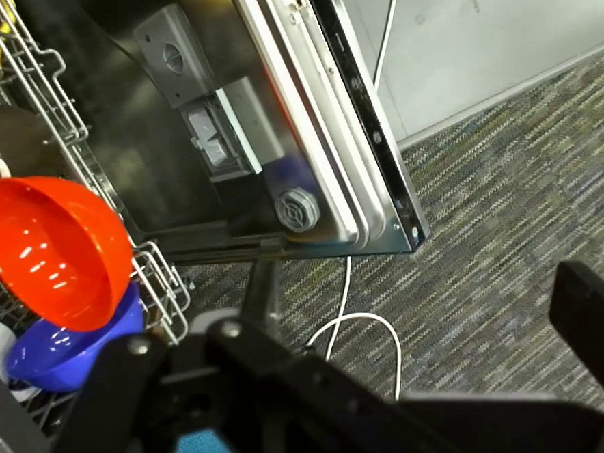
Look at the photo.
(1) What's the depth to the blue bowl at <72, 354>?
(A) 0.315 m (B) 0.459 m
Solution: (B)
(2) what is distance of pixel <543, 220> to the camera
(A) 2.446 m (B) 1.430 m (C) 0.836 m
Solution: (B)
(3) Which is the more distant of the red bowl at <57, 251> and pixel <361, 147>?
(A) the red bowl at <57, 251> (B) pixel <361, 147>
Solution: (B)
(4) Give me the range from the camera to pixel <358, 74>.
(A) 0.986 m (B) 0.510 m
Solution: (B)
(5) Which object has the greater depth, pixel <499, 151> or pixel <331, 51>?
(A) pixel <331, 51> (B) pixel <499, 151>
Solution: (B)
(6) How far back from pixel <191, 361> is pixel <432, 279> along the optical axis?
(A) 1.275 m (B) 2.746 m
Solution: (A)
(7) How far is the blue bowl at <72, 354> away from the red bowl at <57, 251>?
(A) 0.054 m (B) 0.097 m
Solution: (B)
